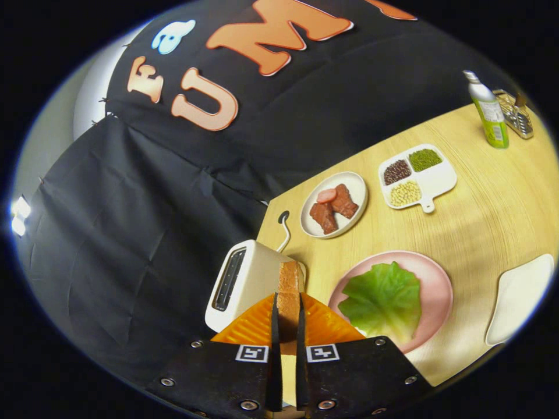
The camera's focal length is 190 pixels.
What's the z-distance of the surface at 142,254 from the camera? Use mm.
It's roughly 782 mm from the lens.

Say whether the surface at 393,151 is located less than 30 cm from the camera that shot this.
no

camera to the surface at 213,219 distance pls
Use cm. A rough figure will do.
Maybe 104 cm.

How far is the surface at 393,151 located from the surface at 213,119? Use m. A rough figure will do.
Approximately 0.70 m.

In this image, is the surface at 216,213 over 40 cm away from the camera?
yes

